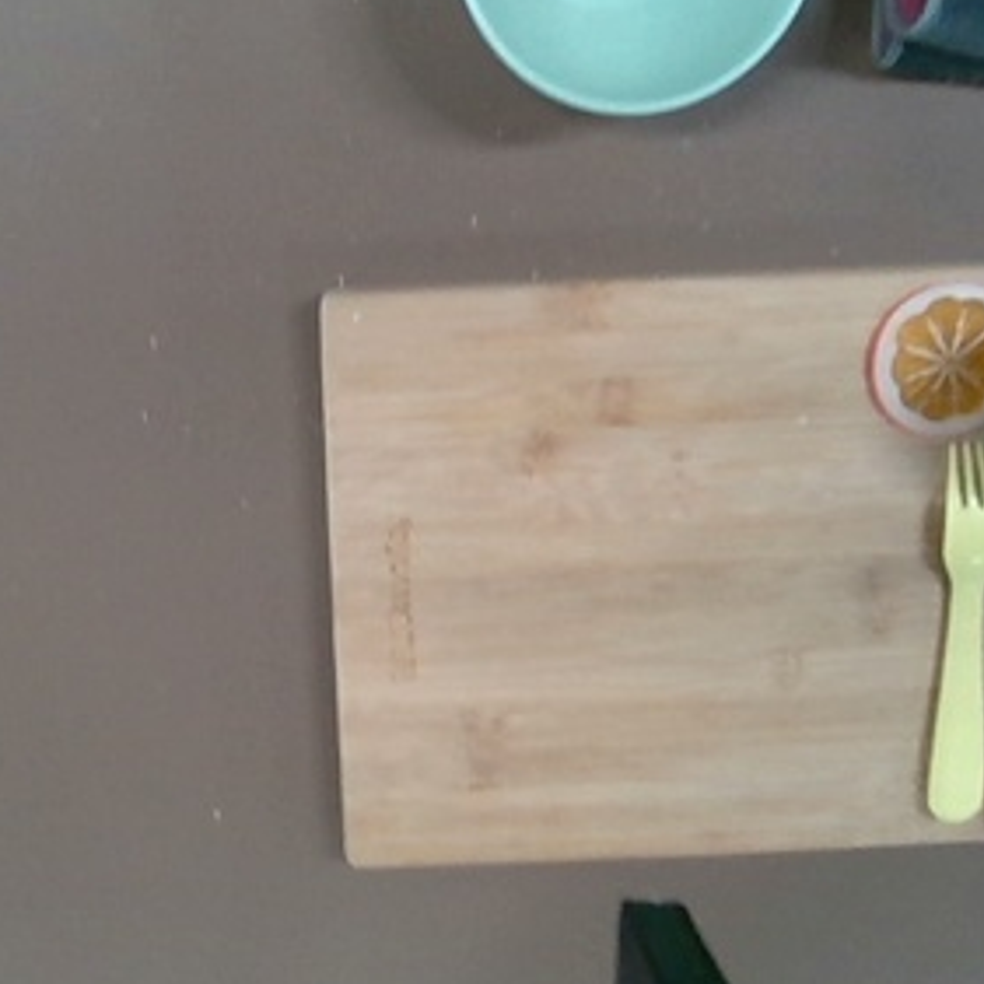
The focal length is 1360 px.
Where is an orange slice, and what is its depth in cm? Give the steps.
Position in the image: (947, 344)
Opposite edges: (906, 429), (975, 284)
Apparent size = sqrt((975 - 906)^2 + (429 - 284)^2) = 161 px
Physical size: about 5.9 cm
Depth = focal length * physical size / apparent size = 1360 * 5.9 / 161 = 49.8 cm
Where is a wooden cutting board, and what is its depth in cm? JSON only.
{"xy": [635, 530], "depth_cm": 52.4}
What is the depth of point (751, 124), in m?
0.50
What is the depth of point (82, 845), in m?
0.57
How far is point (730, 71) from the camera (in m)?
0.44
